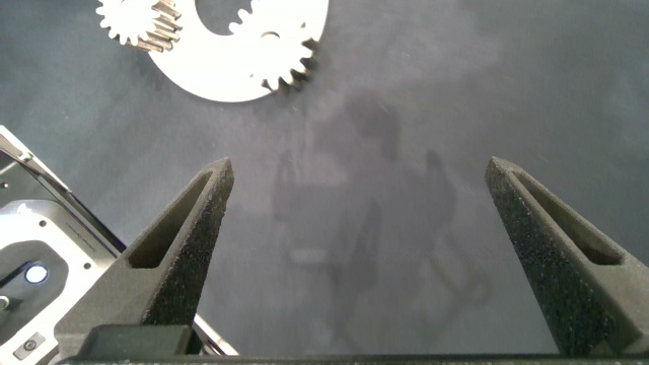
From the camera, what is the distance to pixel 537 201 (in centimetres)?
10.3

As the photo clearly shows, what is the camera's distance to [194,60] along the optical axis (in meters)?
0.233

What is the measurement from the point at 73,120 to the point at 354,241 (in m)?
0.245

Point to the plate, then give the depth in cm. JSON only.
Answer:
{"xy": [219, 75], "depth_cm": 23.3}

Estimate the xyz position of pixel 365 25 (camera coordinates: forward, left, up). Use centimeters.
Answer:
(22.2, -2.5, 10.6)

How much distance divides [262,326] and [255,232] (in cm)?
8.3

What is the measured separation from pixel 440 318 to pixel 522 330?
0.201ft

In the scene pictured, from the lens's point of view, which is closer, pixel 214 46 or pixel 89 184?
pixel 214 46

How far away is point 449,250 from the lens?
0.801 feet

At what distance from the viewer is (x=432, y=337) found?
25.9cm

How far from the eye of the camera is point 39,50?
0.255m

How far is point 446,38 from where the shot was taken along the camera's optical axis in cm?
21.7

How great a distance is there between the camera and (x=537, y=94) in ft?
0.710

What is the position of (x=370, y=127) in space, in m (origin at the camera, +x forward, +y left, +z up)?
(0.234, -0.029, 0.040)

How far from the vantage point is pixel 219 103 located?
245 mm

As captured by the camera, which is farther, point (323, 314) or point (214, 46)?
point (323, 314)

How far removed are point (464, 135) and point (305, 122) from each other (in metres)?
0.112

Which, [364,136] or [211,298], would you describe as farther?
[211,298]
